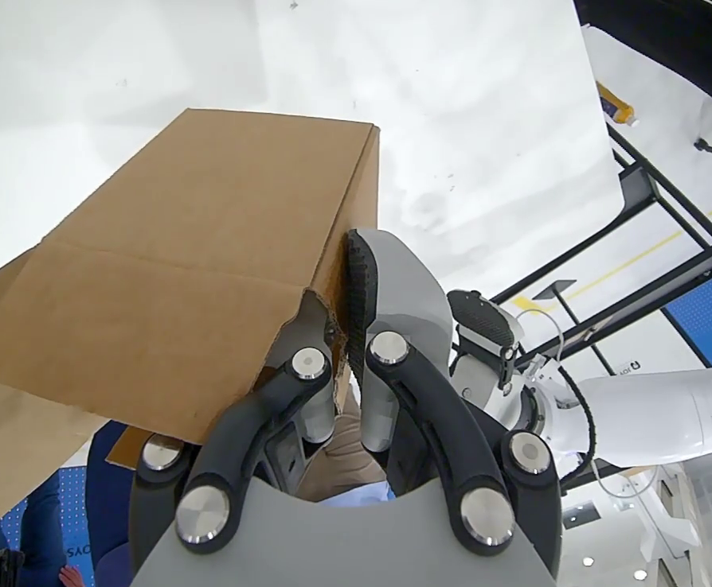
1. How far into the scene is the surface at (682, 324), counting from the camera (metres)? Return JSON.
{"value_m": 2.841}
2. The surface at (387, 92): more than 0.4 m from the lens or not? Return JSON.
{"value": false}
3. The surface at (205, 168) nearer to the lens than the surface at (624, 9)? Return JSON.
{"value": true}
4. i need the depth for the surface at (487, 469)
(in metres) Return JSON.
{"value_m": 0.065}
5. I need to know which is nearer the camera, the surface at (171, 169) or the surface at (141, 406). Return JSON.
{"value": "surface at (141, 406)"}
6. How far apart, point to point, are the surface at (141, 406) and the surface at (171, 169) (metres)? Return JSON.
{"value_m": 0.074}
7. Q: distance between the surface at (624, 9) and the surface at (487, 469) (metres)? Return JSON.
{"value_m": 1.363}
8. how far is it the surface at (205, 168) to the surface at (682, 324)
(in metres) Return JSON.
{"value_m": 3.770}
